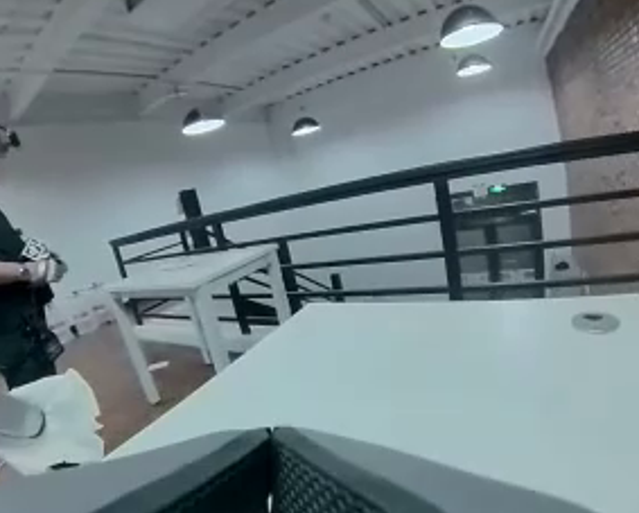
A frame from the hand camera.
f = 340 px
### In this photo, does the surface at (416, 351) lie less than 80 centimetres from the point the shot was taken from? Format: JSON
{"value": true}

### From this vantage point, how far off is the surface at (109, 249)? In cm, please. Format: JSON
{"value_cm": 385.8}

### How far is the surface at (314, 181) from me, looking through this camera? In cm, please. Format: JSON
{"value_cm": 653.8}

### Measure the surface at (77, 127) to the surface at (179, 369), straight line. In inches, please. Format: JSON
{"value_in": 134.6}

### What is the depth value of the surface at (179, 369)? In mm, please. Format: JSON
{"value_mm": 2178}

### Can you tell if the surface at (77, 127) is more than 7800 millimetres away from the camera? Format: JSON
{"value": false}

